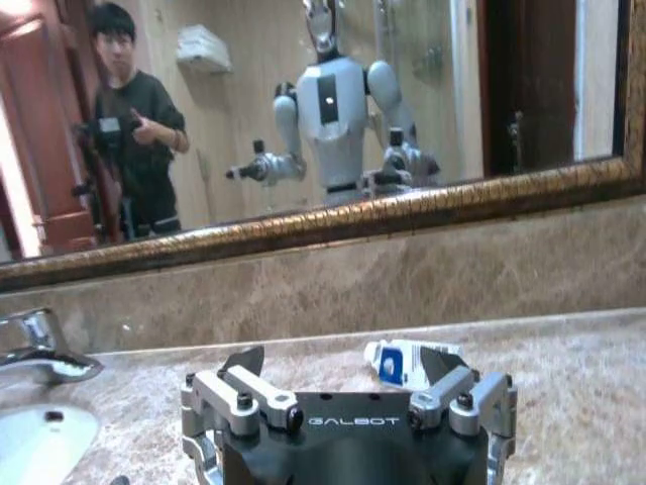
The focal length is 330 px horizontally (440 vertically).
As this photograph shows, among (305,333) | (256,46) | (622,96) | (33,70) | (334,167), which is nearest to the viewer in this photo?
(622,96)

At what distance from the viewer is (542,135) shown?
48.98 inches

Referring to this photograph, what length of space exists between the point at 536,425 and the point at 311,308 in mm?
361

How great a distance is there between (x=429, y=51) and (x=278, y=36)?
1.298 metres

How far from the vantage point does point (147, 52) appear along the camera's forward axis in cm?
208.7

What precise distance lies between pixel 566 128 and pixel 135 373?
1.302 meters

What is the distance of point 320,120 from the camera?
131.1cm

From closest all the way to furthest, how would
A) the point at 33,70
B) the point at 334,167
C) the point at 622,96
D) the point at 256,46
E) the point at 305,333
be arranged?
1. the point at 622,96
2. the point at 305,333
3. the point at 334,167
4. the point at 33,70
5. the point at 256,46

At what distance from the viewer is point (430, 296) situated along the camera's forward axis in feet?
1.819

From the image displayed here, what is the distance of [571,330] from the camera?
481 millimetres

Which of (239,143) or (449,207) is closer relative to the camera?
(449,207)

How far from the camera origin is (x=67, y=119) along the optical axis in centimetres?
206.2

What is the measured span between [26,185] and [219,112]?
138.6 cm

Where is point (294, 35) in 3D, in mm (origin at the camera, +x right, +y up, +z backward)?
(-263, 1386, -2840)

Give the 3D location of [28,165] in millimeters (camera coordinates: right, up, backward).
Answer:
(-1922, 411, -2132)

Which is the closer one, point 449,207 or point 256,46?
point 449,207

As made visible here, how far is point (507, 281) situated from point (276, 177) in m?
0.982

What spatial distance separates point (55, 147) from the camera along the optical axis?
2.100 meters

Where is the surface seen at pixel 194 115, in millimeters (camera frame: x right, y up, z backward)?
(-989, 761, -2492)

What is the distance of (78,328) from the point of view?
72.6 centimetres

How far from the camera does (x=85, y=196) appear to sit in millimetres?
2102

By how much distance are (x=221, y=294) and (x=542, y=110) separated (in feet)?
4.138

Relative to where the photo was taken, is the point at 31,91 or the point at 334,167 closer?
the point at 334,167
